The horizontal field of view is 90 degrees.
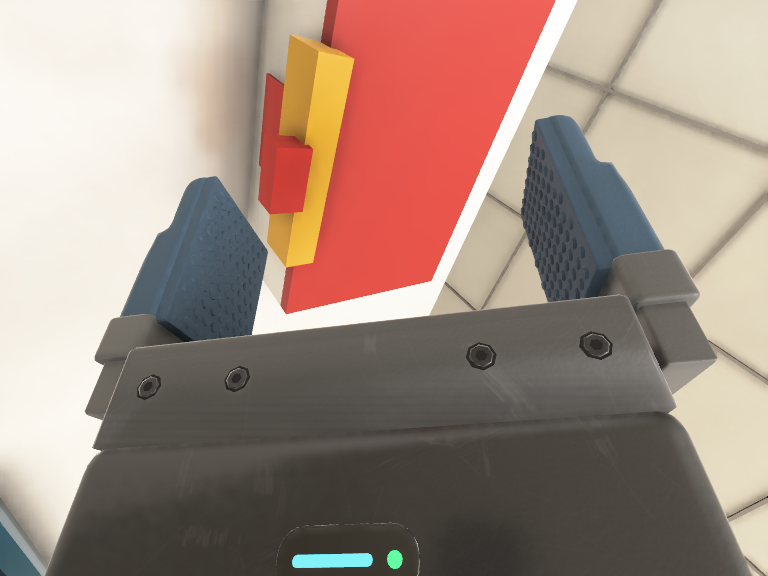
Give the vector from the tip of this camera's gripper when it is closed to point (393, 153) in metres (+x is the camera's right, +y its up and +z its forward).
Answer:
(0.007, 0.043, 0.082)

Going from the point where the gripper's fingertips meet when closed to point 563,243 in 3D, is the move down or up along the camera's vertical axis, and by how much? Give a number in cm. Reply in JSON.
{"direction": "down", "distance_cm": 2.0}

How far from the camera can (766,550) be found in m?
0.69

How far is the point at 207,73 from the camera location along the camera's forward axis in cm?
19.6

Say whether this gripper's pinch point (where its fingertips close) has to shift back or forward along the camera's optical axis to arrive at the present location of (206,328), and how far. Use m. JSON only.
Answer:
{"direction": "back", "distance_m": 0.023}

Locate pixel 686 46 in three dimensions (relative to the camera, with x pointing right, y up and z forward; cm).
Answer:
(50.9, 40.7, 64.5)

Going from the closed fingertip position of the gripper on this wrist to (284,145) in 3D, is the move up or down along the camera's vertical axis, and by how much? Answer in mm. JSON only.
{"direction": "up", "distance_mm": 27}

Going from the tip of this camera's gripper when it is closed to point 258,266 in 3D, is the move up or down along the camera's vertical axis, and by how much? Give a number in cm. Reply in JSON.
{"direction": "down", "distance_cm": 2.3}

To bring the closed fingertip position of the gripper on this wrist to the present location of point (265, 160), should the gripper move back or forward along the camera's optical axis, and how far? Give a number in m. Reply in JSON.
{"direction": "forward", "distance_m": 0.034}

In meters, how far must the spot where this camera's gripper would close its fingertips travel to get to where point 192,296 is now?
0.07

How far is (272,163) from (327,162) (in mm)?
27

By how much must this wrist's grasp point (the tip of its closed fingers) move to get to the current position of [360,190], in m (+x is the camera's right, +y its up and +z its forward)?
(-0.011, 0.024, 0.086)

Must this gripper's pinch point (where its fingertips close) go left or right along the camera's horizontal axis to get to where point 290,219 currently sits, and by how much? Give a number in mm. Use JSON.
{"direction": "left", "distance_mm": 43}

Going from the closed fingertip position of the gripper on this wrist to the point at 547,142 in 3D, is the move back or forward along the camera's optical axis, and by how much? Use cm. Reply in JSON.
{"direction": "back", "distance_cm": 2.9}

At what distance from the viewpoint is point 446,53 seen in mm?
189

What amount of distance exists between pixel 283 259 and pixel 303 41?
98 mm

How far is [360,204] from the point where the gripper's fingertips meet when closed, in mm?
95

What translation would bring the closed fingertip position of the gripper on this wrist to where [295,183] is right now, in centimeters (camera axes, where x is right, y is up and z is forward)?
(-3.7, 1.5, 3.8)

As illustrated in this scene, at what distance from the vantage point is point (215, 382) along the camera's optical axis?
0.07 metres

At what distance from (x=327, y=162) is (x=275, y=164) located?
27 mm
